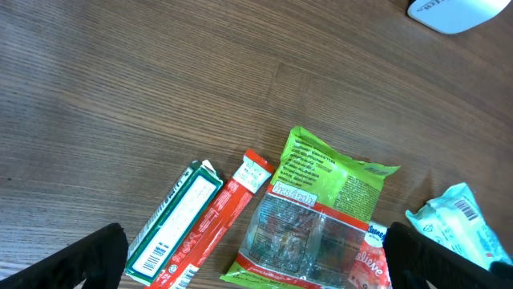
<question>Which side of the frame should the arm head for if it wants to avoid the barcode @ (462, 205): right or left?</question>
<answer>Left.</answer>
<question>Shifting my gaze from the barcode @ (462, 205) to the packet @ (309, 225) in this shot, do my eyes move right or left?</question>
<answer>Left.</answer>
